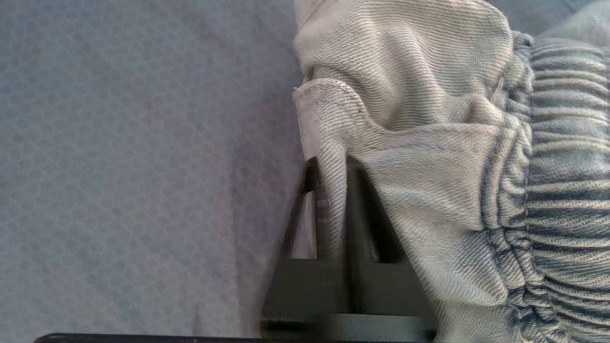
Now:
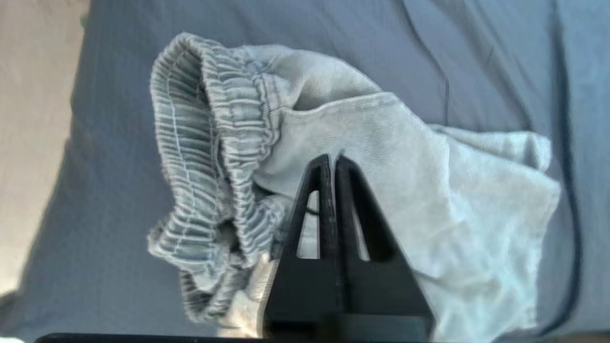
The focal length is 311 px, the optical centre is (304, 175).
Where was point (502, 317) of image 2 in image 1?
out of view
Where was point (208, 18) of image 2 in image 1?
out of view
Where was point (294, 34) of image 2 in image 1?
out of view
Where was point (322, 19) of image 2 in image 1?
out of view
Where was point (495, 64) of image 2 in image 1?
out of view
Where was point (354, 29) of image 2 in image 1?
out of view
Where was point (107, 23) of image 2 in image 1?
out of view
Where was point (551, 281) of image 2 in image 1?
out of view
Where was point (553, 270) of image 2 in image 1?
out of view
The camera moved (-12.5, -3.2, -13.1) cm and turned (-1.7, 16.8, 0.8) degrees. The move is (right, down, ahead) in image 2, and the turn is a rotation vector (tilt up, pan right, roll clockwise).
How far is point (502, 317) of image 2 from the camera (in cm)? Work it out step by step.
In image 1: out of view, so can't triangulate
Depth ≈ 35.4 cm
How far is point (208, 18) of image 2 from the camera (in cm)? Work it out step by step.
In image 1: out of view, so can't triangulate
Depth ≈ 25.7 cm
